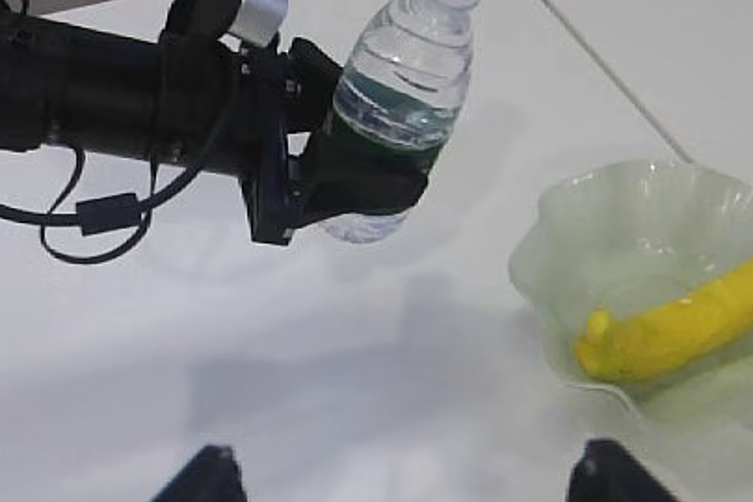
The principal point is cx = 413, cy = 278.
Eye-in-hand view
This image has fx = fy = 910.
Please determine the vector pointing from the gripper's fingertips to the bottle, with components in centimetres along the camera axes (x forward, y left, z up).
(30.3, 0.2, 11.9)
